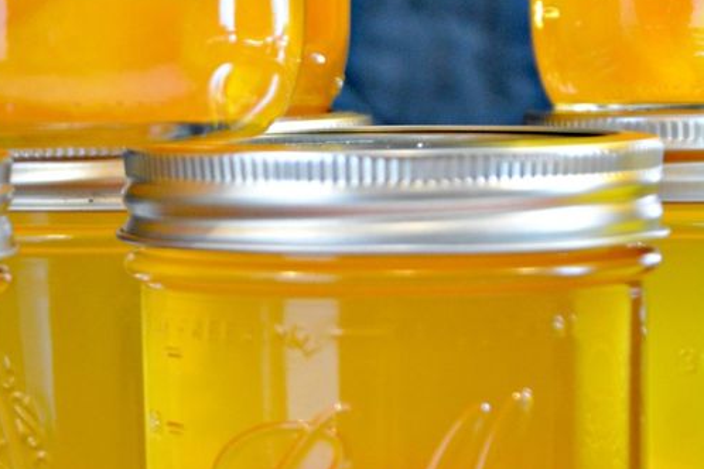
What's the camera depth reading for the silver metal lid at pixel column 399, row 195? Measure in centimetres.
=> 59.0
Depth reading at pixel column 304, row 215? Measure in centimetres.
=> 59.2
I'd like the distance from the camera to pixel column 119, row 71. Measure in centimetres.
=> 58.7
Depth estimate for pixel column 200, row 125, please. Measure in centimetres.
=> 59.8
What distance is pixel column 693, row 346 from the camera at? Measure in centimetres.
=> 67.4
